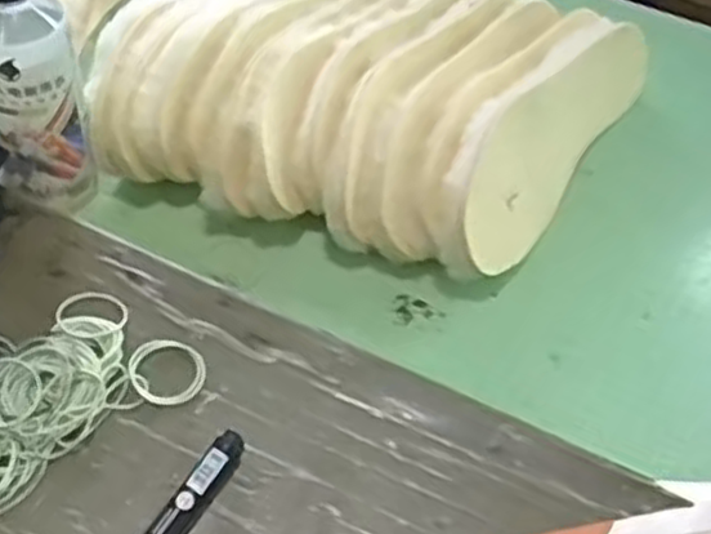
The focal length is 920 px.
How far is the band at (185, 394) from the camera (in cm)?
53.4
